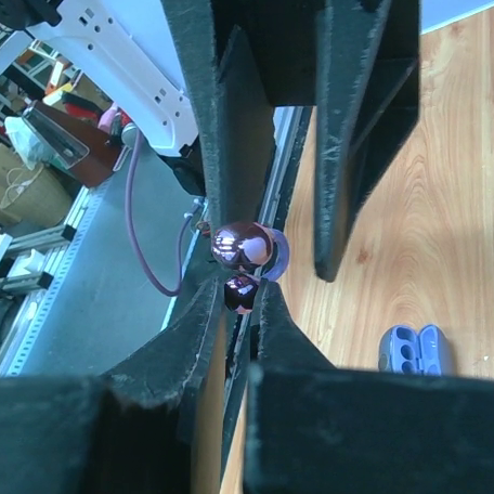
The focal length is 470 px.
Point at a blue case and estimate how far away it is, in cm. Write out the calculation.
Location: (413, 351)
Endpoints: (380, 349), (450, 349)
Span in pixels = 450 - 380 = 70 px
Physical span: about 5.5 cm
Depth = focal length * physical span / span in pixels = 470 * 5.5 / 70 = 36.9 cm
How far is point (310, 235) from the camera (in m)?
0.558
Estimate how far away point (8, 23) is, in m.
0.413
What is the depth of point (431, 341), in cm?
38.3
